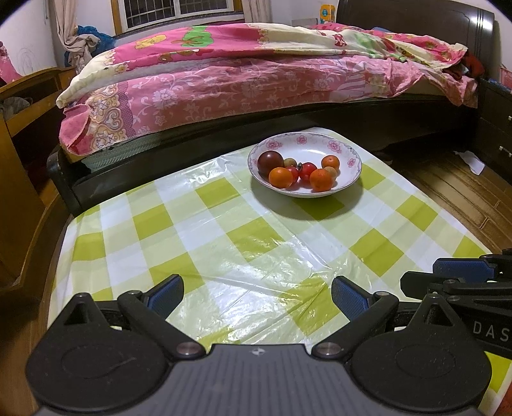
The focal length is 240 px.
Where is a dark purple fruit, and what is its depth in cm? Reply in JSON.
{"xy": [270, 161], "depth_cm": 35.0}
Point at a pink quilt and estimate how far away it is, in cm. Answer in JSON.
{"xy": [240, 80], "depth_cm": 38.5}
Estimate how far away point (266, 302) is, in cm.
23.8
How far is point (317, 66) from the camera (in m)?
0.430
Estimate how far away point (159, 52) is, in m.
0.374
